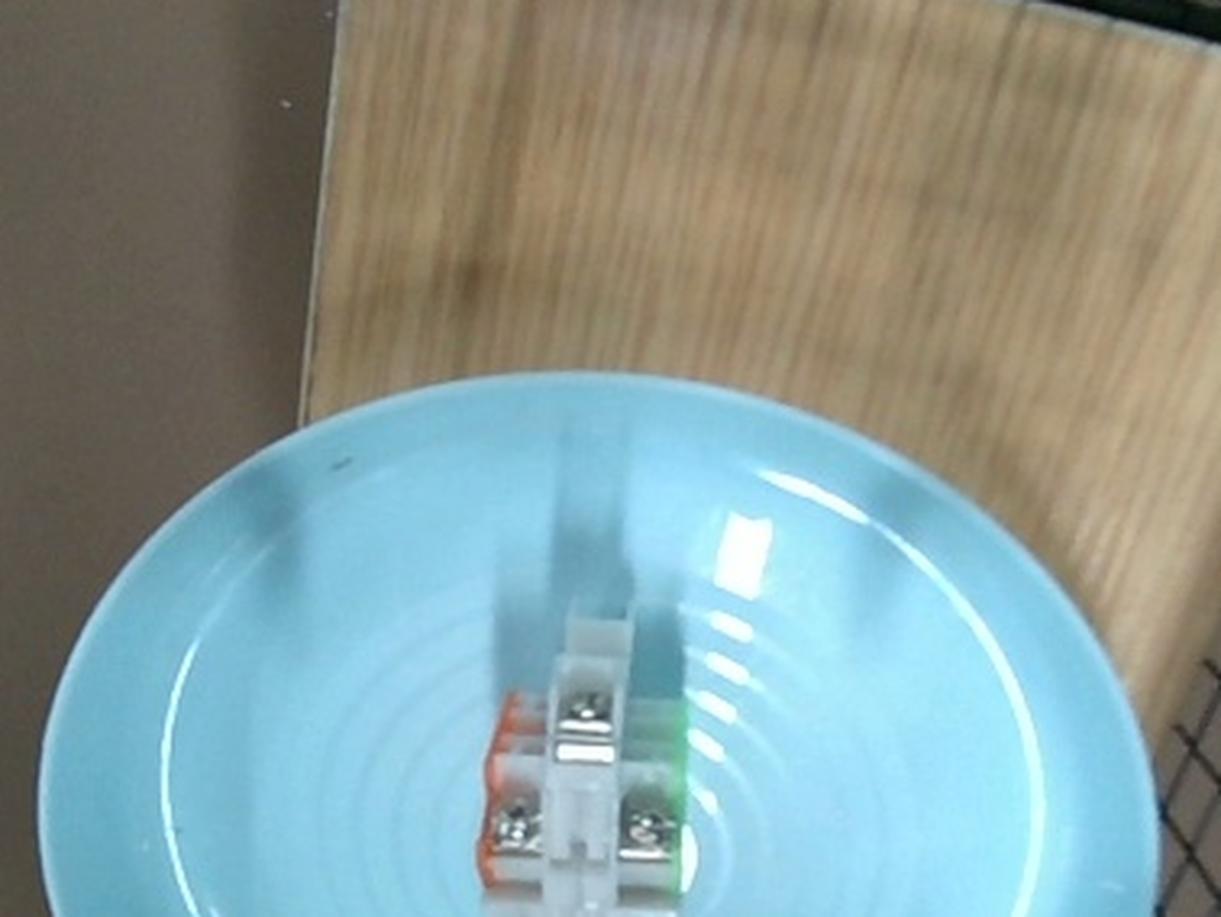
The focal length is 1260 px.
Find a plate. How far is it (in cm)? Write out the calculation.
Location: (918, 824)
Opposite edges: (43, 831), (1154, 831)
Span in pixels = 1154 − 43 = 1111 px
True span ≈ 18.0 cm
Depth = focal length × true span / span in pixels = 1260 × 18.0 / 1111 = 20.4 cm
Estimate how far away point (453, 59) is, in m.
0.17
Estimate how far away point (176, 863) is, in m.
0.23
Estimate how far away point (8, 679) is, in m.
0.40
